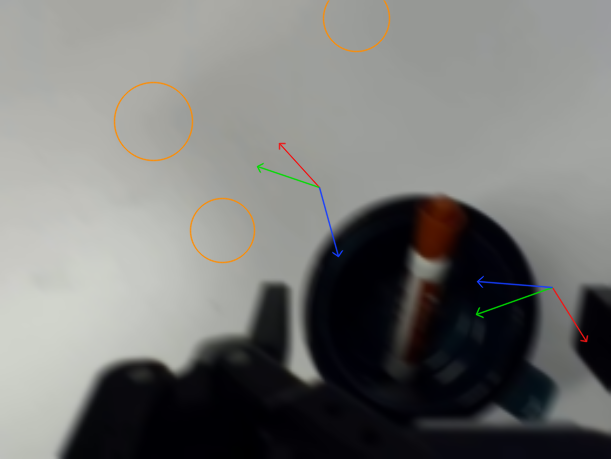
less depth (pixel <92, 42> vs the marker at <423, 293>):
The marker at <423, 293>
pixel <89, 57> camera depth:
353 millimeters
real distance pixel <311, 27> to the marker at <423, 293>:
190 millimeters
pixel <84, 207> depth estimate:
343 millimeters
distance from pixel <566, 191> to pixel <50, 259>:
322 millimeters
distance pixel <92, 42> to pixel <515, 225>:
291 millimeters
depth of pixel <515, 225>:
326 millimeters
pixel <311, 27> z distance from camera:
347 millimeters
